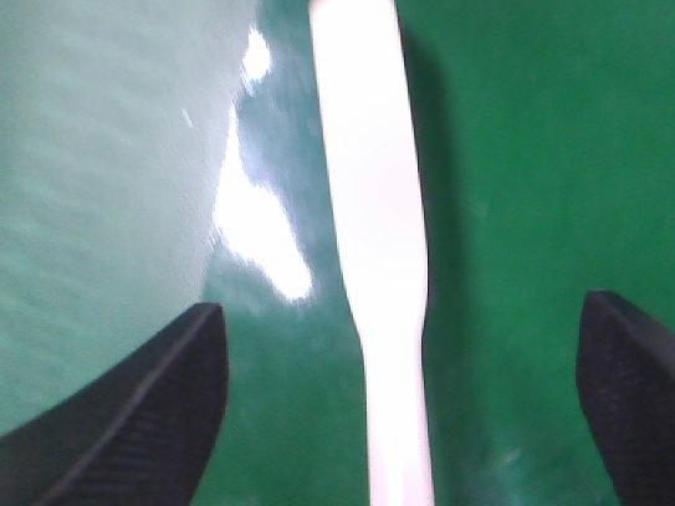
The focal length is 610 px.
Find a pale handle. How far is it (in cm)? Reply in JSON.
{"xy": [399, 456], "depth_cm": 23.8}
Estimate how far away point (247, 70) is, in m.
0.335
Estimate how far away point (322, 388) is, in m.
0.311
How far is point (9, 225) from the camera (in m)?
0.330
